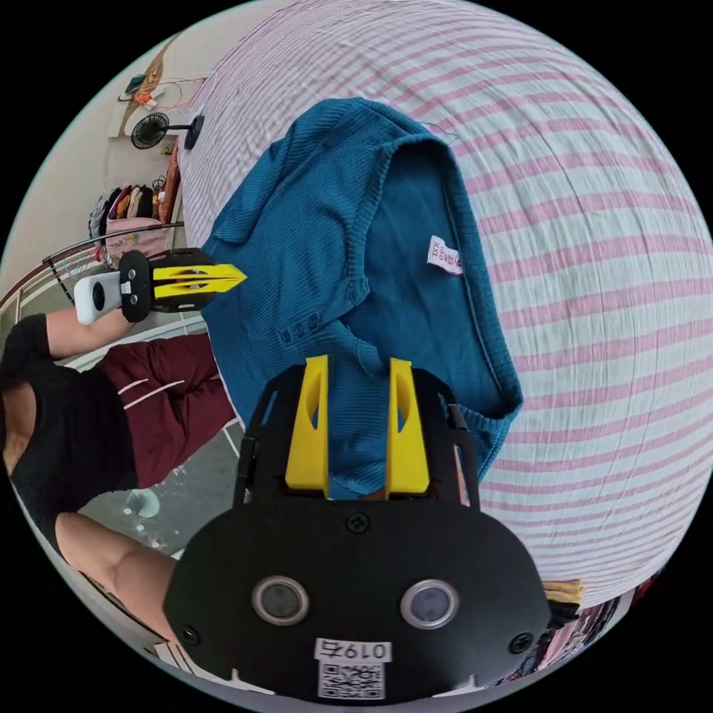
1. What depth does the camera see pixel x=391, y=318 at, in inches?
Approximately 8.2 in.
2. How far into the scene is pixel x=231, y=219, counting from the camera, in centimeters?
Approximately 31.7 cm.
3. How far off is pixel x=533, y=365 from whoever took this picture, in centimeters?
Approximately 13.8 cm.
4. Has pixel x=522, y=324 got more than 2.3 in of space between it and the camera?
Yes.
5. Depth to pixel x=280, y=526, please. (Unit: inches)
Approximately 1.7 in.
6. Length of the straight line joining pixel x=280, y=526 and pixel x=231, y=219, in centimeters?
Approximately 48.2 cm.
